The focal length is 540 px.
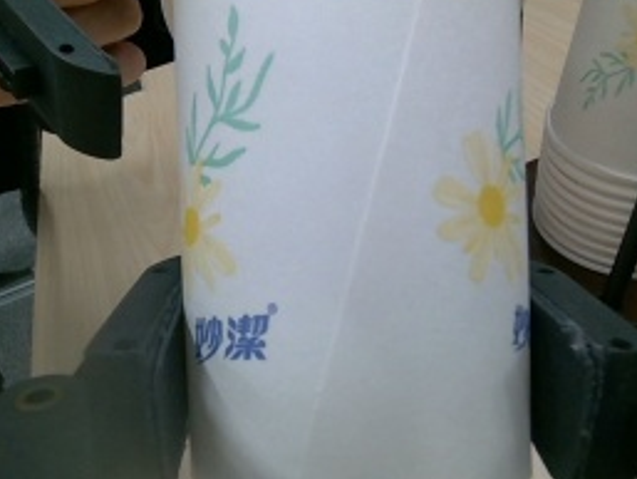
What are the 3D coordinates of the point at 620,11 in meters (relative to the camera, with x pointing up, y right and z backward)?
(0.065, 0.086, -0.157)

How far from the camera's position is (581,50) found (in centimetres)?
17.6

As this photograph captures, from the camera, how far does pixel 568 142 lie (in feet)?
0.626

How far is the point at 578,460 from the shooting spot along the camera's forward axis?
2.54 inches

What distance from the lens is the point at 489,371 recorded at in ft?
0.212

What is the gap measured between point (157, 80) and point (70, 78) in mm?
362

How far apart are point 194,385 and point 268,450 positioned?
0.014 metres

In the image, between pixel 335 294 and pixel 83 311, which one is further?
pixel 83 311

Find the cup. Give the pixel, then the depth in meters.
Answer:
(353, 234), 0.059 meters

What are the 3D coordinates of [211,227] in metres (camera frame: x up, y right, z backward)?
(0.001, -0.013, -0.065)

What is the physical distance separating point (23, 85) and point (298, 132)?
78 mm

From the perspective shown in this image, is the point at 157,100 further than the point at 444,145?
Yes

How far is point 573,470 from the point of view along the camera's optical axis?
6.6cm

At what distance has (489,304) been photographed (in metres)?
0.064

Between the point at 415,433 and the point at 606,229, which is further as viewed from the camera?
the point at 606,229

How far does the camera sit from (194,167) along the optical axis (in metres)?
0.068

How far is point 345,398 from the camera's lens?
0.198 ft
